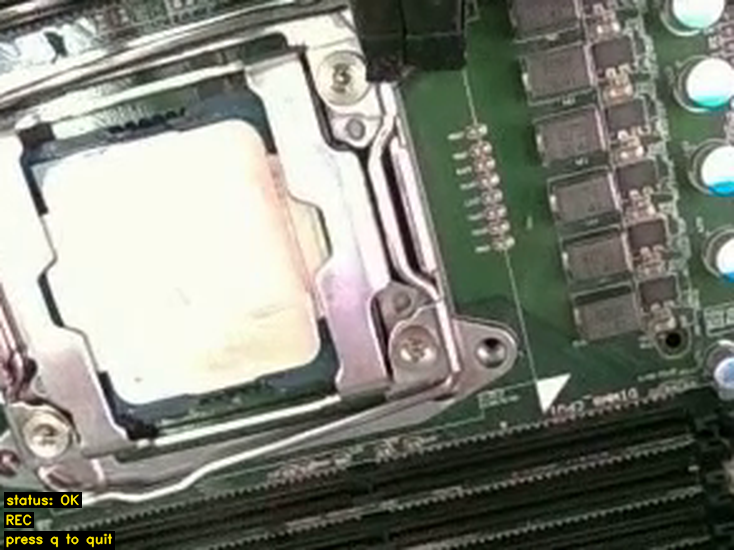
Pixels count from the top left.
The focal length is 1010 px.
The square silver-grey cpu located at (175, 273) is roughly 4.5cm across.
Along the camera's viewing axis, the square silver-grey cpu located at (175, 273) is 16.9cm out.
